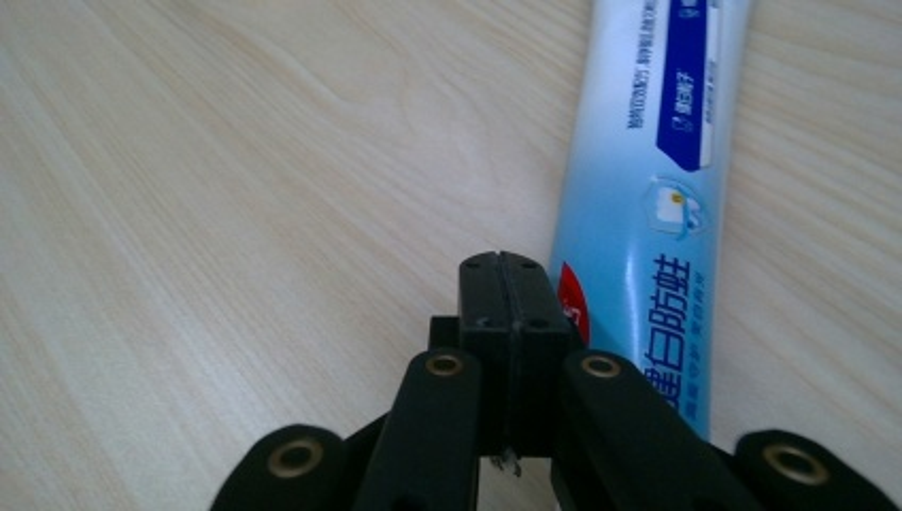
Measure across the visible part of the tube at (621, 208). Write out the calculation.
True size: about 4.0 cm
Opposite edges: (559, 203), (720, 218)
Size in pixels = sqrt((720 - 559)^2 + (218 - 203)^2) = 162 px
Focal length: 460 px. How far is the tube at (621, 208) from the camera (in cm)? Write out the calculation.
Depth = focal length * true size / size in pixels = 460 * 4.0 / 162 = 11.4 cm
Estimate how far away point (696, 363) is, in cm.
9.4
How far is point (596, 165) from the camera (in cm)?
12.5
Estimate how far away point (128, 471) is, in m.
0.126
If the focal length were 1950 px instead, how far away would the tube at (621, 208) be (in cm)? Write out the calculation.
Depth = focal length * true size / size in pixels = 1950 * 4.0 / 162 = 48.1 cm
